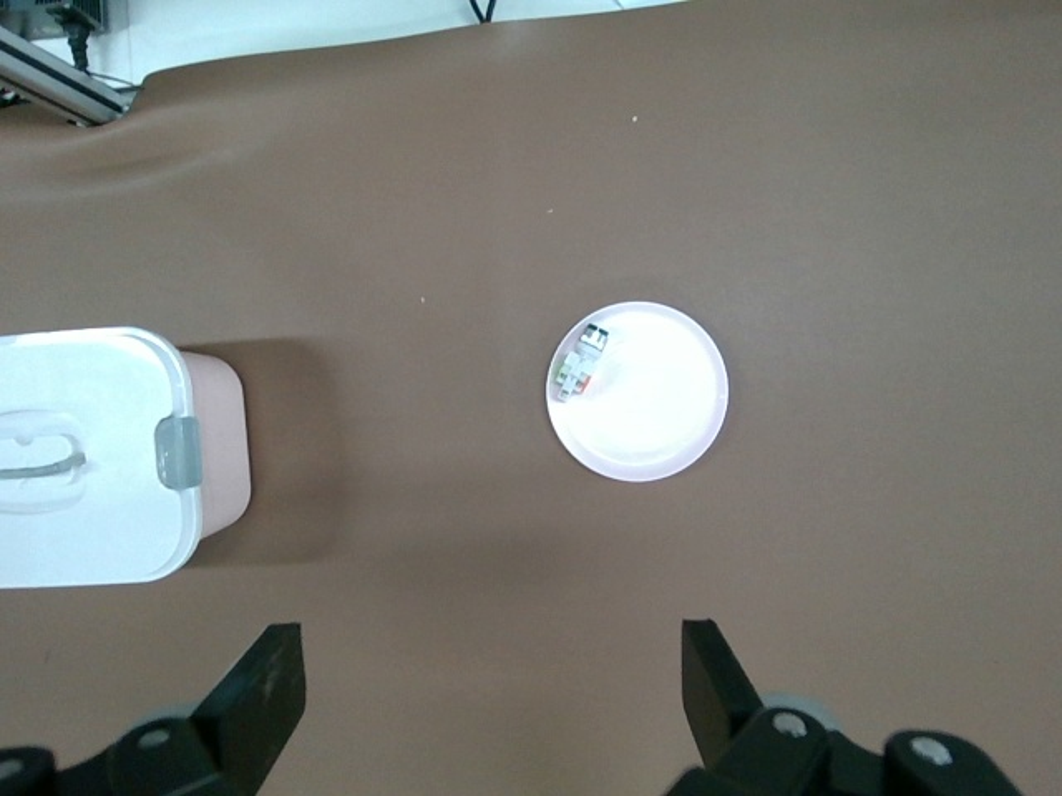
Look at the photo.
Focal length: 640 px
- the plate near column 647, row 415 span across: 18.4 centimetres
